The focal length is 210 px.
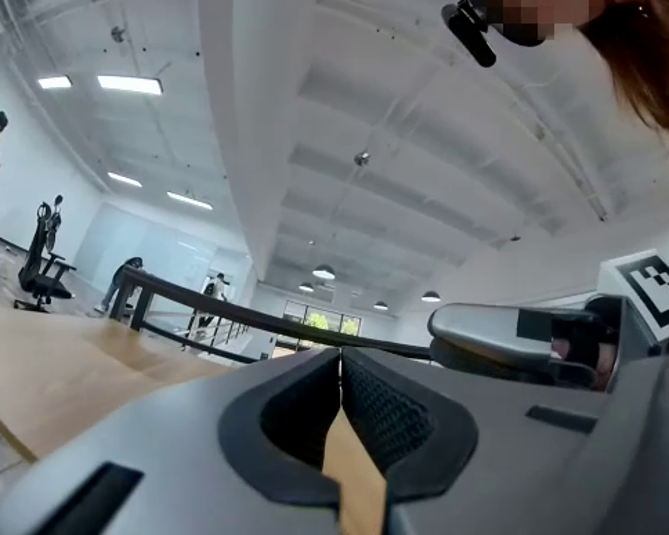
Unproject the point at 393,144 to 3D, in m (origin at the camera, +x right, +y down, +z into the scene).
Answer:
(0.943, -1.973, 2.941)

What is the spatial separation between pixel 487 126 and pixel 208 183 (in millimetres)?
6106

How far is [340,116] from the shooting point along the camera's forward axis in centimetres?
263.8

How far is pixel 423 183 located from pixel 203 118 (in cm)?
431.0

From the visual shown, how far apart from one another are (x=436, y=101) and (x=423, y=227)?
11.233ft

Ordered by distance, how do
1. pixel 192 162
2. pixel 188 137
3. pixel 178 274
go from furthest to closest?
pixel 178 274 → pixel 192 162 → pixel 188 137

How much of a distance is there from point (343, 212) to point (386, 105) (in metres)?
3.019

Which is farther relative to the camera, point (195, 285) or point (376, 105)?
point (195, 285)

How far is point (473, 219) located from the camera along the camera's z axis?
428.4cm

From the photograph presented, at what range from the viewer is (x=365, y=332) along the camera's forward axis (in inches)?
288.45

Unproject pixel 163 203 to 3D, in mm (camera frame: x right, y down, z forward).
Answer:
(-5329, -1866, 5290)

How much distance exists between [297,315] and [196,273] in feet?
12.055

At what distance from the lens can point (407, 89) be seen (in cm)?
199.6

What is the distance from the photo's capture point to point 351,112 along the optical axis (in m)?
2.535

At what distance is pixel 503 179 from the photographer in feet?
9.531

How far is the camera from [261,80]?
122.3 cm

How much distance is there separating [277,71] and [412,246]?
5266mm

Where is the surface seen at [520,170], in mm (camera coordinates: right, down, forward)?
(3179, -1593, 2592)

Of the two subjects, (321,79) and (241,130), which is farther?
(321,79)

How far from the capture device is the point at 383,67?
5.867 feet

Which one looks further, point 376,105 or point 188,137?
point 188,137

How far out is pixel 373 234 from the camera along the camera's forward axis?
5513 millimetres

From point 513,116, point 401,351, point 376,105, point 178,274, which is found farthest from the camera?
point 178,274
